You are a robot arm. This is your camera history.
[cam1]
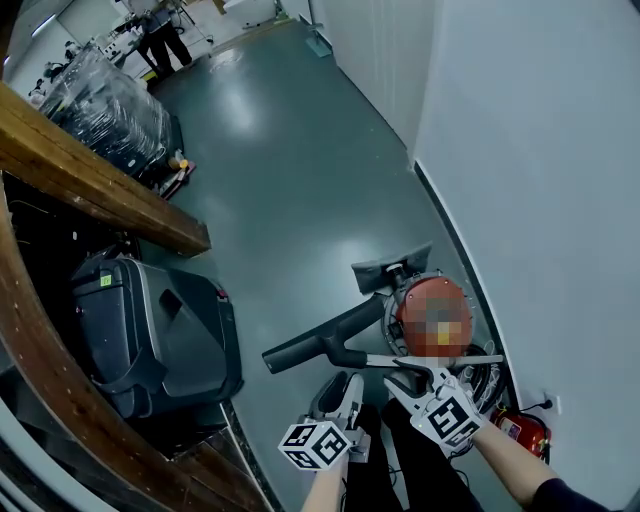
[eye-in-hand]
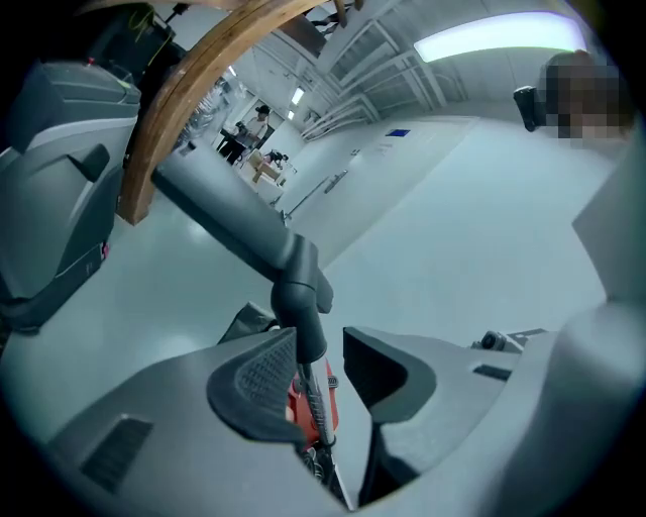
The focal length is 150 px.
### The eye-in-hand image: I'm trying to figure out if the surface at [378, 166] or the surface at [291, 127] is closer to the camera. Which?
surface at [378, 166]

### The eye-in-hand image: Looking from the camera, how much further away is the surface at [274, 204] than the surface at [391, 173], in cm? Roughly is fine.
267

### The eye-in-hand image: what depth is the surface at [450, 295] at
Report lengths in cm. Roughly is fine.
49

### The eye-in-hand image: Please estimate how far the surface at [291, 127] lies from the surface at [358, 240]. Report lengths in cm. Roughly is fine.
659

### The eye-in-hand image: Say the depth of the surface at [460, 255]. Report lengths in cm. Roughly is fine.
51

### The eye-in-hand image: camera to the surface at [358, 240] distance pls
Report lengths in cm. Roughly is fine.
97

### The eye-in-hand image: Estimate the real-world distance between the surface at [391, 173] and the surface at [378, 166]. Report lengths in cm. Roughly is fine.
23

